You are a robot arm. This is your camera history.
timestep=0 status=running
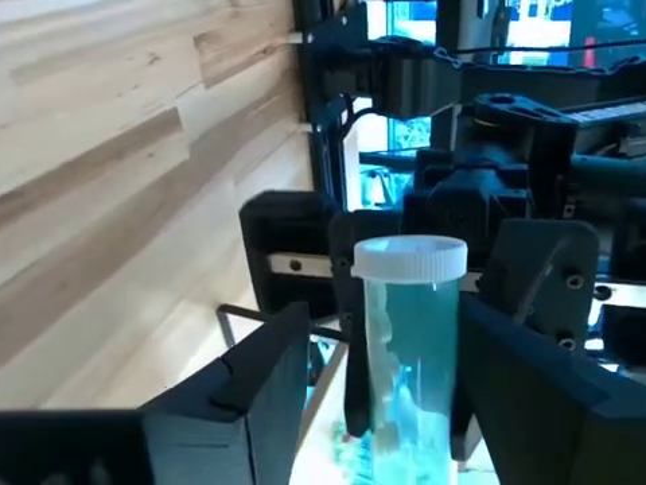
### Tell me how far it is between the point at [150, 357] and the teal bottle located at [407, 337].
My estimate is 33.0 cm.

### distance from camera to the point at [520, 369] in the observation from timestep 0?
It's roughly 7.3 cm from the lens.

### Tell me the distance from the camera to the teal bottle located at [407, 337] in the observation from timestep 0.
Maybe 9.7 cm.

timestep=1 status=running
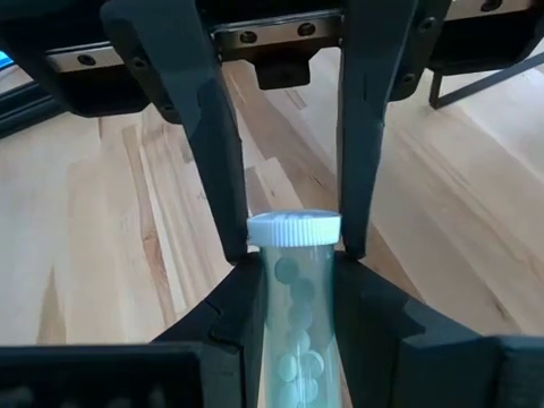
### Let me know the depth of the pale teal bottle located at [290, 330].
It's 9.6 cm away.

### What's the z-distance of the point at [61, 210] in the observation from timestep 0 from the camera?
Depth: 27.9 cm.

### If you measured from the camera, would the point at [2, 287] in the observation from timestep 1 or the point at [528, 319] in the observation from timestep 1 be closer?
the point at [528, 319] in the observation from timestep 1

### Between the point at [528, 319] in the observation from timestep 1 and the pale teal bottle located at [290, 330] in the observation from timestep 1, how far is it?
Around 22.3 cm, point to point.

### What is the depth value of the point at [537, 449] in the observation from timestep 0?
The camera is 6.8 cm from the point at [537, 449] in the observation from timestep 0.

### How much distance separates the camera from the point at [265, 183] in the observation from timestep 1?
Somewhere near 34.6 cm.

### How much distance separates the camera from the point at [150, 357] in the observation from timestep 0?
Looks like 37.4 cm.

